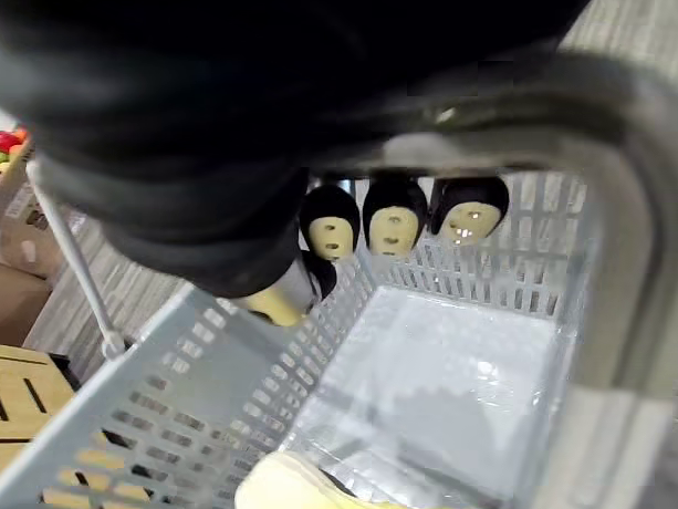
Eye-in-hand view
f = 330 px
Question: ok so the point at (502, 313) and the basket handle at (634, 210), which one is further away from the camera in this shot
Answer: the point at (502, 313)

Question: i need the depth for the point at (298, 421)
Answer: 33.6cm

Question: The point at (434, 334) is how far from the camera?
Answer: 33.7cm

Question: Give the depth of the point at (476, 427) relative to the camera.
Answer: 28.0cm

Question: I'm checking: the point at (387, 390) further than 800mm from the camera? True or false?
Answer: false

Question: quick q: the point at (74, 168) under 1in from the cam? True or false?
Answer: false

